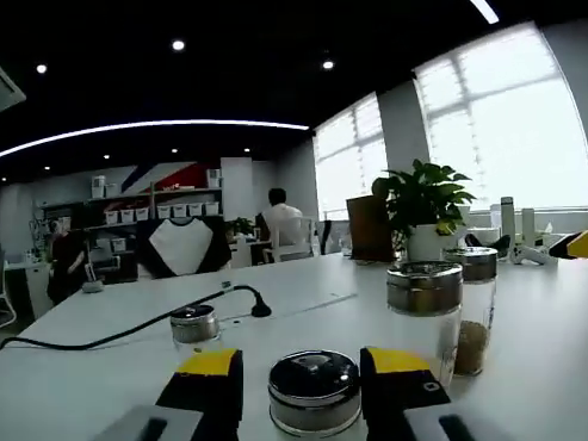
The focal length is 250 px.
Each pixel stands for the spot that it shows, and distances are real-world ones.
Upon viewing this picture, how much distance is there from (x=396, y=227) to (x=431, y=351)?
0.78 meters

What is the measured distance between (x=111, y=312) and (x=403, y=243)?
0.94 meters

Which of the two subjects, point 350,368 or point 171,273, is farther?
point 171,273

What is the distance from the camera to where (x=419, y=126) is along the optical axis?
2.47 meters

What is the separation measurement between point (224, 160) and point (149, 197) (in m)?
1.81

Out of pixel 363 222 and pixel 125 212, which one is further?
pixel 125 212

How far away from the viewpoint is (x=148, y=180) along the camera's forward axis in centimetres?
460.7

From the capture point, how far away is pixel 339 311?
1.359 ft

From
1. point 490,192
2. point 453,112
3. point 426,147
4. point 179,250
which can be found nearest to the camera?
point 179,250

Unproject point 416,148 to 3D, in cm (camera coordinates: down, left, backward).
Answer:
(-85.0, -139.0, -254.3)

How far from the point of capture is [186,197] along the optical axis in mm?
4781

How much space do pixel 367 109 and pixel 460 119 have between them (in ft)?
5.02

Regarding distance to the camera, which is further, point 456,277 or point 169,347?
point 169,347

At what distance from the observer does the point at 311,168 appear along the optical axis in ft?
15.46

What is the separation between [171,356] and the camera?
26.5 cm

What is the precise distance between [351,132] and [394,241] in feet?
10.43

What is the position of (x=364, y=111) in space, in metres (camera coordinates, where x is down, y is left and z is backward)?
(-1.622, -1.013, -3.345)

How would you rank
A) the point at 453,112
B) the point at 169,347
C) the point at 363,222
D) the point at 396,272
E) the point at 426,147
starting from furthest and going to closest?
the point at 426,147, the point at 453,112, the point at 363,222, the point at 169,347, the point at 396,272

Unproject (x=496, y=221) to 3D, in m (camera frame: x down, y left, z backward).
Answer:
(-0.027, -1.372, -1.293)

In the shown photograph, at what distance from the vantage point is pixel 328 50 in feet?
8.15

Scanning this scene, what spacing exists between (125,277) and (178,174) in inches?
93.37

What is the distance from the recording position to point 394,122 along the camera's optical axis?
279.5cm

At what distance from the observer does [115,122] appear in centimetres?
308.4
